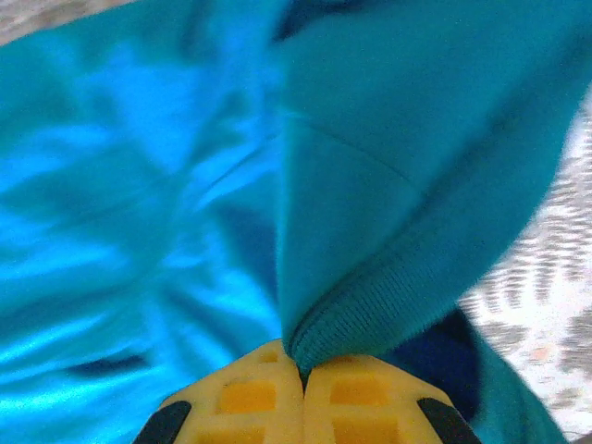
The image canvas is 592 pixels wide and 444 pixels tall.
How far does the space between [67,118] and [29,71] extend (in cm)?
2.0

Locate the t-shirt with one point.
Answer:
(388,184)

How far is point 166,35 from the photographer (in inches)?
5.41

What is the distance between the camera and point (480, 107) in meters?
0.16

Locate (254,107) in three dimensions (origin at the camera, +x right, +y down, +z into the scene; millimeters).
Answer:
(-19, -49, 154)

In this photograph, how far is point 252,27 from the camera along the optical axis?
0.14m

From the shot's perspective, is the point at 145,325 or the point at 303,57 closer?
the point at 303,57

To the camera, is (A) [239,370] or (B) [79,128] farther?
(B) [79,128]

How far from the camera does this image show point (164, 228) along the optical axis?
6.39 inches

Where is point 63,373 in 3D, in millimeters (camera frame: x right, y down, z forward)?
(-113, 73, 172)

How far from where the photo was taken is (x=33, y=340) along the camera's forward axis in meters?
0.16

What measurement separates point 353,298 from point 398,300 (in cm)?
1.3

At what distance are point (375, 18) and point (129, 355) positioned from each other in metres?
0.19

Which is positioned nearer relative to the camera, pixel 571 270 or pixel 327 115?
pixel 327 115

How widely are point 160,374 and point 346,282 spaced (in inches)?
5.52

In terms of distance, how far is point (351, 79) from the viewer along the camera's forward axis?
6.06 inches

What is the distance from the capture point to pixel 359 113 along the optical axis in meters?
0.15

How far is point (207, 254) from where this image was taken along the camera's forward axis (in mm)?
169
